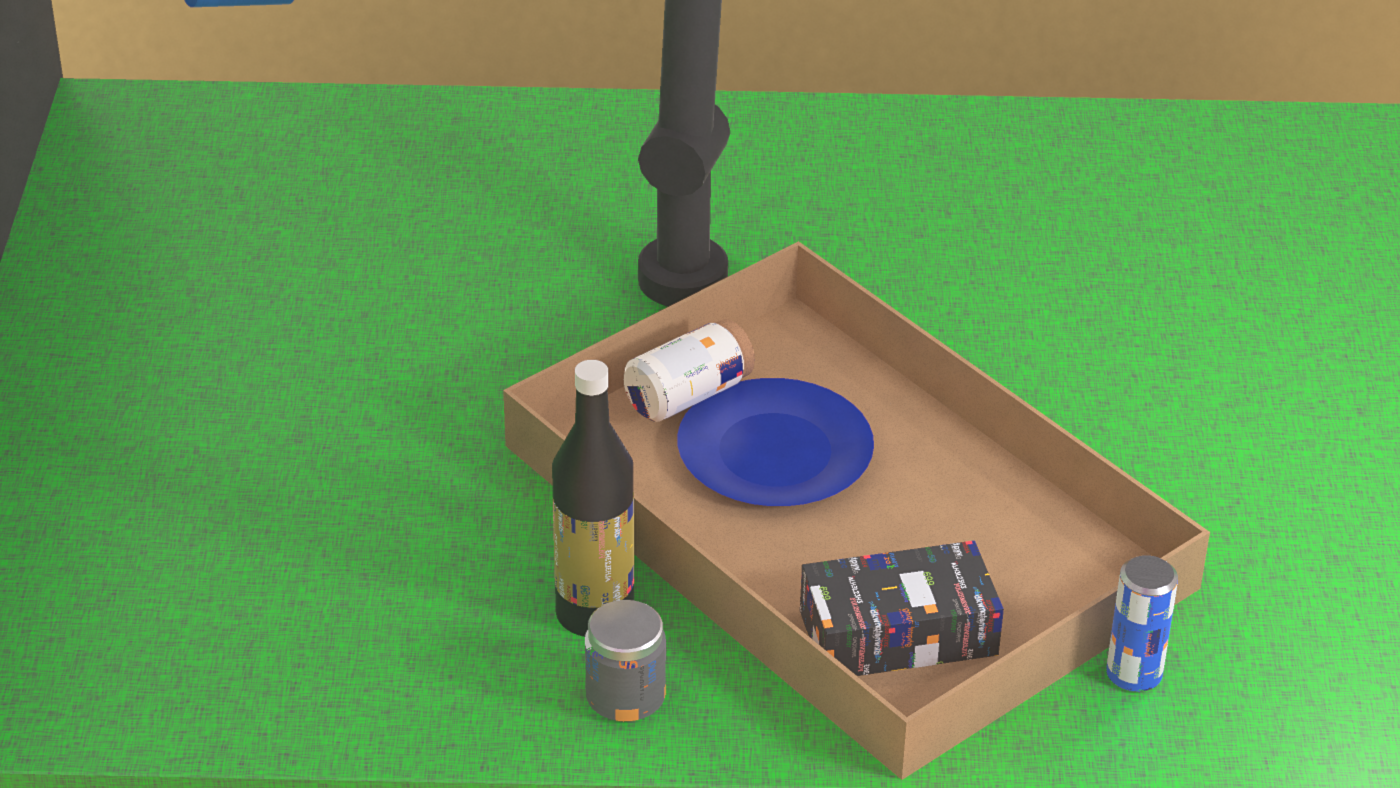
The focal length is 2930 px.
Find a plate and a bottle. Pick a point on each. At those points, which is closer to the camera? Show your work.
Plate: pixel (776, 442), depth ≈ 302.7 cm
Bottle: pixel (592, 507), depth ≈ 270.6 cm
Depths: 270.6 < 302.7
Closer: bottle
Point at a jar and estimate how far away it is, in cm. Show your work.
Position in the image: (688, 369)
Edges: (629, 398), (749, 339)
Span in the image = √((749 − 629)² + (398 − 339)²) = 134 px
Real span ≈ 14.0 cm
Distance = focal length × real span / span in the image = 2930 × 14.0 / 134 = 306.1 cm
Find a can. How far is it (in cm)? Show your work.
Position in the image: (1141, 623)
Edges: (1113, 619), (1169, 628)
Span in the image = √((1169 − 1113)² + (628 − 619)²) = 57 px
Real span ≈ 5.1 cm
Distance = focal length × real span / span in the image = 2930 × 5.1 / 57 = 262.2 cm
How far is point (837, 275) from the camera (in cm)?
313.9
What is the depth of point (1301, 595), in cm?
287.2
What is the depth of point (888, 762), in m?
2.684
